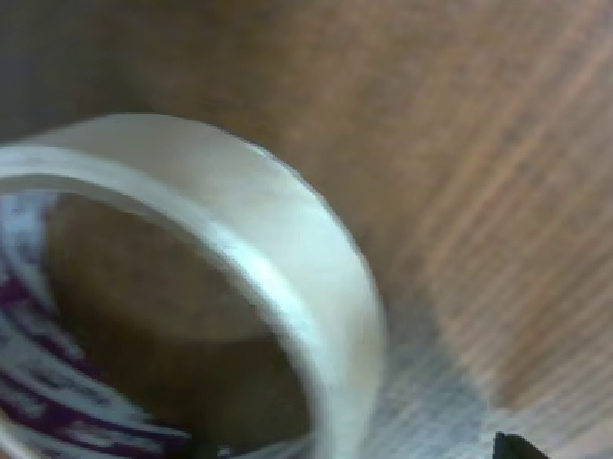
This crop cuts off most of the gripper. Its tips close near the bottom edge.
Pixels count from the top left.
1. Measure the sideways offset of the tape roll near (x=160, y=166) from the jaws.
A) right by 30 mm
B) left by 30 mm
B)
